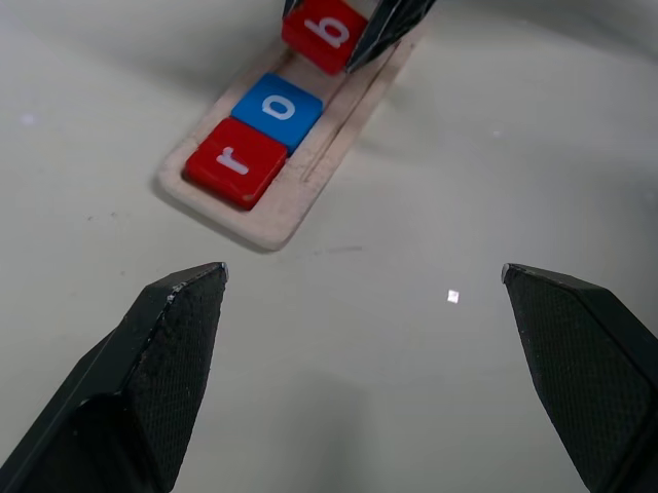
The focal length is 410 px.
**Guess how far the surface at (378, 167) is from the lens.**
It's 17.6 cm away.

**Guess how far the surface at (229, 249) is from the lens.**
It's 15.0 cm away.

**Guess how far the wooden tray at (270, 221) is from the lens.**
It's 15.4 cm away.

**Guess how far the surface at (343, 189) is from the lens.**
It's 16.9 cm away.

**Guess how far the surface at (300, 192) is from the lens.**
It's 16.1 cm away.

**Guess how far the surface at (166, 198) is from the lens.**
It's 15.5 cm away.

